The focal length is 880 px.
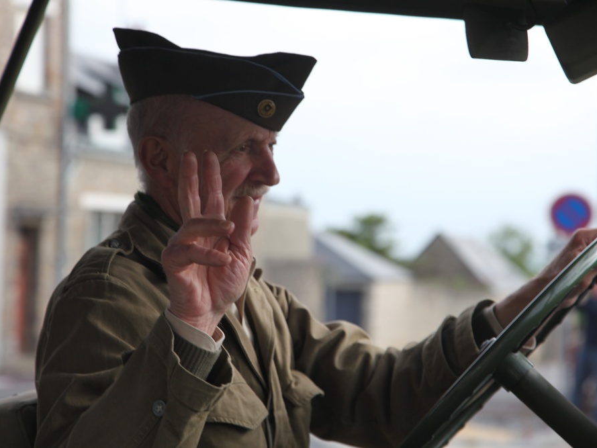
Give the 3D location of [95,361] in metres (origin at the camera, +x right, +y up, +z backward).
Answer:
(-0.32, -0.22, -1.40)

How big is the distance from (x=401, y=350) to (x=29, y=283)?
13.0 m

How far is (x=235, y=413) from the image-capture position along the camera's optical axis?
62.5 inches

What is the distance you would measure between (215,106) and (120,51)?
257mm

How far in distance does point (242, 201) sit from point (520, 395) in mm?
511

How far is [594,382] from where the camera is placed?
8.12m

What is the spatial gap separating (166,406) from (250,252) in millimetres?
265

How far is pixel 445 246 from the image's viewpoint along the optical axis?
1164 centimetres

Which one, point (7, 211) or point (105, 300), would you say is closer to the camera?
point (105, 300)

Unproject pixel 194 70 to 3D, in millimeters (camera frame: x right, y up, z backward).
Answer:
(-201, 295, -1703)

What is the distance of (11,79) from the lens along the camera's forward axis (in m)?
1.74

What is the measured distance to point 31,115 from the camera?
14029 mm

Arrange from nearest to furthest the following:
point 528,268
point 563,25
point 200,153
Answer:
point 563,25
point 200,153
point 528,268

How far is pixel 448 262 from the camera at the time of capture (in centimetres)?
1204

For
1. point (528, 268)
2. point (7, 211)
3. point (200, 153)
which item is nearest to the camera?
point (200, 153)

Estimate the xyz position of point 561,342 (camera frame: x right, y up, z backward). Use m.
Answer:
(2.53, -1.14, -8.54)

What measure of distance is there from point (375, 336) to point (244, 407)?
1627cm

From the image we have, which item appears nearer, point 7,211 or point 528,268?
point 7,211

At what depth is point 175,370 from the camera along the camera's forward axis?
1.24m

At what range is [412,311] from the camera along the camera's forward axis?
682 inches

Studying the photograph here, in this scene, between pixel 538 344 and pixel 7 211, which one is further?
pixel 7 211

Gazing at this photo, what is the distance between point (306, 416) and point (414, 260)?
15.7 metres

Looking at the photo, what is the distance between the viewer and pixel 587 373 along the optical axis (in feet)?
26.6
